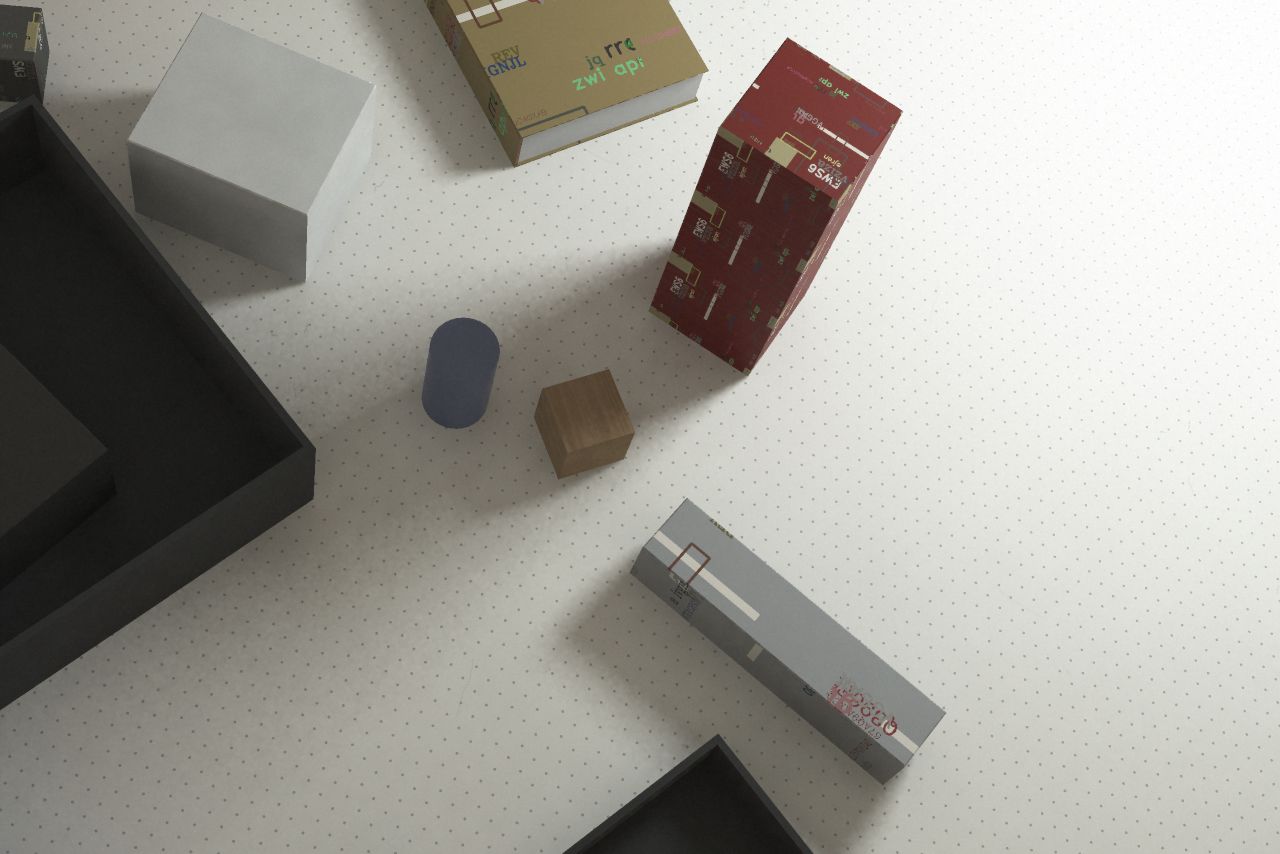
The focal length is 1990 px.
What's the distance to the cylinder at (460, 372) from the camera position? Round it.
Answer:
109 centimetres.
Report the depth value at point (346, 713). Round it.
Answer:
107 centimetres.
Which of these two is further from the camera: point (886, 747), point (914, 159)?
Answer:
Point (914, 159).
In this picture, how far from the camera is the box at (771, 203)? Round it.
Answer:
103 centimetres.
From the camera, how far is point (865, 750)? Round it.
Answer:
108 centimetres.
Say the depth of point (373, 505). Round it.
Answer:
112 centimetres.
